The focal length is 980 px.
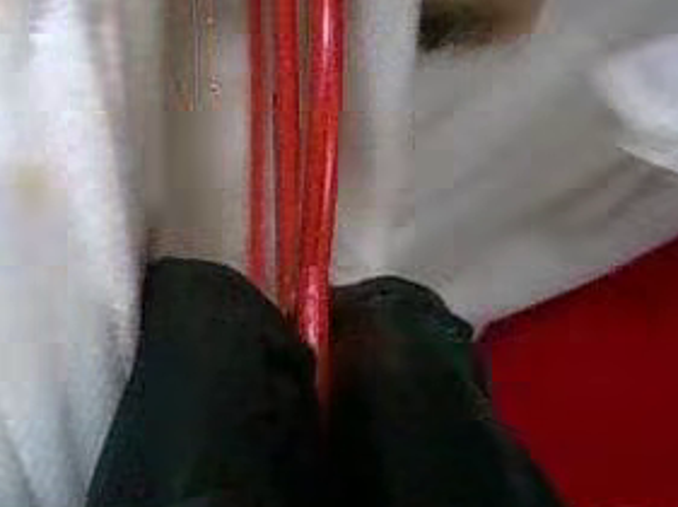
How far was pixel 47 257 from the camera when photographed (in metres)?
0.07

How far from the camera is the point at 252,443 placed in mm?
64

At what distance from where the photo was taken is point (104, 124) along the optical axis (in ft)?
0.26

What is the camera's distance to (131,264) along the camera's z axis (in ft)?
0.25

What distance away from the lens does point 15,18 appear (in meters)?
0.08

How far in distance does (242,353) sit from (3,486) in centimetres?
2.1

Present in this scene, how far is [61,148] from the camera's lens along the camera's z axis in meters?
0.08

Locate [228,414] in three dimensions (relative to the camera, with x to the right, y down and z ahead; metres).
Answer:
(-0.008, 0.011, 0.066)

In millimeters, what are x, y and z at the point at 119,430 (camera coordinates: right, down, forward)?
(-15, 12, 66)

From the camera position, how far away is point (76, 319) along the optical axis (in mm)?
74

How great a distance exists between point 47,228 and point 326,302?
0.079ft

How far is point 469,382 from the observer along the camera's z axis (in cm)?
7.5

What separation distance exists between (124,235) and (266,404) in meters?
0.02

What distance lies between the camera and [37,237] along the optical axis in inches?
2.91

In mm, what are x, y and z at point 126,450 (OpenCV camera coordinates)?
(-14, 13, 63)
